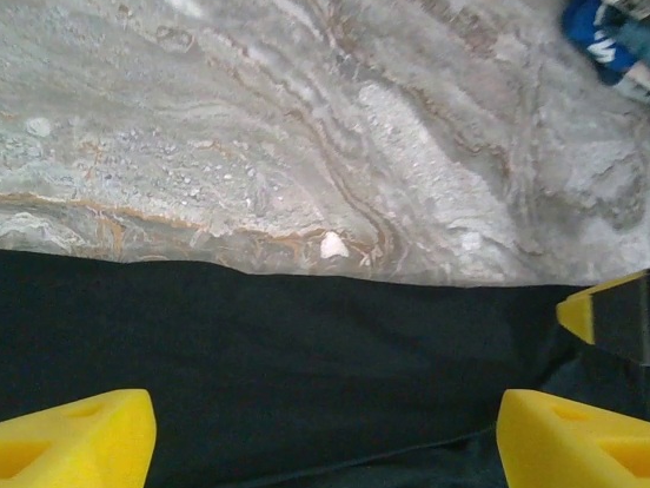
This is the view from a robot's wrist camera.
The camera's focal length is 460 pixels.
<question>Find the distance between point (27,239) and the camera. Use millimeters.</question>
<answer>218 millimeters.</answer>
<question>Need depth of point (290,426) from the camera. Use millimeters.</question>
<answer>265 millimeters or so.</answer>
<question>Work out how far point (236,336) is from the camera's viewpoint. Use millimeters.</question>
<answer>I'd say 259 millimeters.</answer>
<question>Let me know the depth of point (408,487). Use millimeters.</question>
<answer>Depth: 295 millimeters.</answer>
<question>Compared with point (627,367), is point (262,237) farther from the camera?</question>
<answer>No.</answer>
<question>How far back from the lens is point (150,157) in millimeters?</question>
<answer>The camera is 253 millimeters from point (150,157).</answer>
